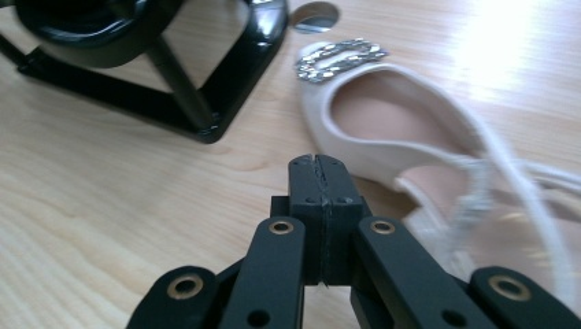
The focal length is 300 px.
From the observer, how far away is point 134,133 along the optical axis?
0.839ft

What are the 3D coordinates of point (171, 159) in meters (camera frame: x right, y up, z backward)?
(-0.093, 0.004, -0.235)

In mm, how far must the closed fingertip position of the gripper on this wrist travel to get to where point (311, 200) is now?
29

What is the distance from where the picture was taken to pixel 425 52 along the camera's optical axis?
0.244 m

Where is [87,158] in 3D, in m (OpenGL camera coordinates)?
(-0.172, 0.005, -0.251)

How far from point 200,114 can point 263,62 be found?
0.080 m

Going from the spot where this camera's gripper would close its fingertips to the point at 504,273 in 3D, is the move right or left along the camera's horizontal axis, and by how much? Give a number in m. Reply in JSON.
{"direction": "right", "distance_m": 0.034}

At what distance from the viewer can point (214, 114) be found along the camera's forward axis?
230 mm

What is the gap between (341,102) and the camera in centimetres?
19.8

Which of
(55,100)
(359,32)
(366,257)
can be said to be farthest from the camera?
(55,100)

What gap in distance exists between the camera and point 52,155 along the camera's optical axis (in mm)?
260

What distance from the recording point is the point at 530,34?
234 mm

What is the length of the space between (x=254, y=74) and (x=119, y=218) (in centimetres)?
15.2

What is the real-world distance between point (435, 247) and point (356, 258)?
0.249ft

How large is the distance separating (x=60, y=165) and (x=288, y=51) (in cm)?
22.2

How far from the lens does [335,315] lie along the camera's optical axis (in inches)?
6.35

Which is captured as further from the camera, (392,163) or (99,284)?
(99,284)

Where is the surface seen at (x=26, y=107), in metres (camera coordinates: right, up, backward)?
(-0.267, 0.057, -0.300)

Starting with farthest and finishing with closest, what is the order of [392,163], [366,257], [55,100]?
1. [55,100]
2. [392,163]
3. [366,257]

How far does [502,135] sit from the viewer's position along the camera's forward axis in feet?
0.645

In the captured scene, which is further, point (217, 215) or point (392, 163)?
point (217, 215)

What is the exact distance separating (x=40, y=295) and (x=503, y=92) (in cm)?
34.9

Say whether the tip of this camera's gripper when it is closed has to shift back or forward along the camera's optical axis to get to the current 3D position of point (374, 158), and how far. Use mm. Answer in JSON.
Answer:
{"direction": "forward", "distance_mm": 53}

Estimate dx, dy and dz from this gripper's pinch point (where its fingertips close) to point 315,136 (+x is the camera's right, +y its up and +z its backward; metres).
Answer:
(0.009, 0.025, -0.088)

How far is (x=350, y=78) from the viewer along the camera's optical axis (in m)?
0.188

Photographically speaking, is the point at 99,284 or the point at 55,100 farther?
the point at 55,100

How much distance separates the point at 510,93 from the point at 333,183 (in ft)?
0.638
